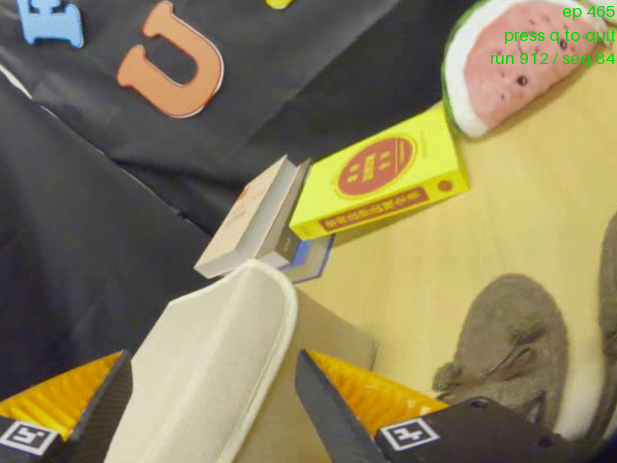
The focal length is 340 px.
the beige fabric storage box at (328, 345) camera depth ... 243 millimetres
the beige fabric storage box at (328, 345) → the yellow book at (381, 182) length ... 276 millimetres
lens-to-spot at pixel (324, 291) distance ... 468 millimetres
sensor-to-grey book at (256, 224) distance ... 547 millimetres
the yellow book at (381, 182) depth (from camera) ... 445 millimetres
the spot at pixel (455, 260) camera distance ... 333 millimetres
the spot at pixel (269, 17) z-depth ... 615 millimetres
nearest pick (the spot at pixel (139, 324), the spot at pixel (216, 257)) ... The spot at pixel (216, 257)
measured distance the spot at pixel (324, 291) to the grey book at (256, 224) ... 173 millimetres
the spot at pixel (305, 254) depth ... 506 millimetres
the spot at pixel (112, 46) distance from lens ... 732 millimetres
